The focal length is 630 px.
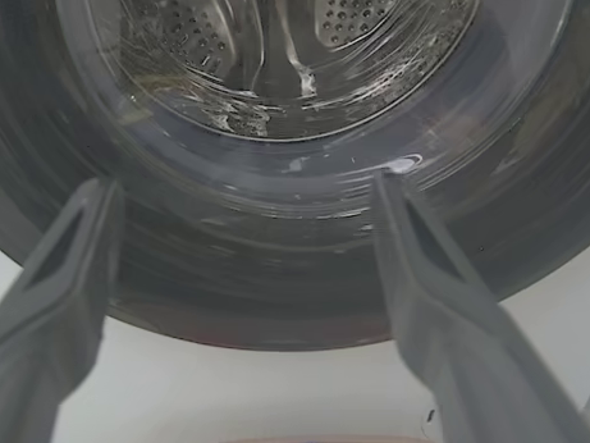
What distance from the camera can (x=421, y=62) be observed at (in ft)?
1.422

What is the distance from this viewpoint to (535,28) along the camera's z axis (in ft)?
1.276

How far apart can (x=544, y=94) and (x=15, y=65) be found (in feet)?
1.030

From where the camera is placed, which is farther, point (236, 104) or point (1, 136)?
point (236, 104)

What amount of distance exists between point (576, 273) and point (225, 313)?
0.926 feet

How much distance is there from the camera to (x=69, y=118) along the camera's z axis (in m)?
0.368

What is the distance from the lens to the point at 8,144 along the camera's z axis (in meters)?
0.350

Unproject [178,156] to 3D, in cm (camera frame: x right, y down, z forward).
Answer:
(-7.9, -4.4, 42.1)

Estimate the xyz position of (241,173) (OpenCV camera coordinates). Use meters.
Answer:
(-0.038, -0.034, 0.436)

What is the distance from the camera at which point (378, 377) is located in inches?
21.66

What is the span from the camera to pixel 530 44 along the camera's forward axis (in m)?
0.395

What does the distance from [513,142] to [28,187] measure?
0.987 ft

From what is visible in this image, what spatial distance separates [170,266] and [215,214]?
0.146 feet

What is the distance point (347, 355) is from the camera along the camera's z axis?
0.528 meters

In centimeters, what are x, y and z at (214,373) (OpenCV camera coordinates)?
(-6.5, 12.0, 51.7)

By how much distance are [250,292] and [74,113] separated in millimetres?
163

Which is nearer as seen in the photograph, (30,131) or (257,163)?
(30,131)

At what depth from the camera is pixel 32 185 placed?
366 millimetres

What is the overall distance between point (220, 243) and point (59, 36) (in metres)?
0.164

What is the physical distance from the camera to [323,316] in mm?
438
